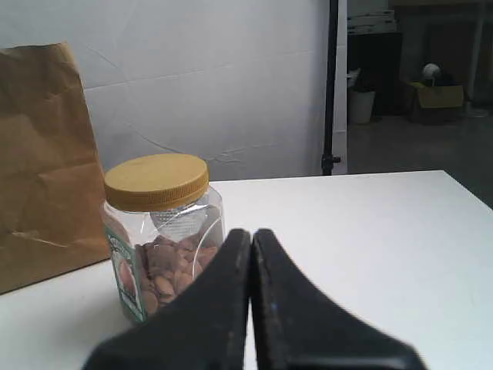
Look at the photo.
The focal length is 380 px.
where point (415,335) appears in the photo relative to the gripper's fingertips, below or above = below
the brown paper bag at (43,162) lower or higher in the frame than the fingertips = higher
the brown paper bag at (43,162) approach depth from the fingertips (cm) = 30.7
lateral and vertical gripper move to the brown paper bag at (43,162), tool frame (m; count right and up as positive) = [-0.225, -0.069]
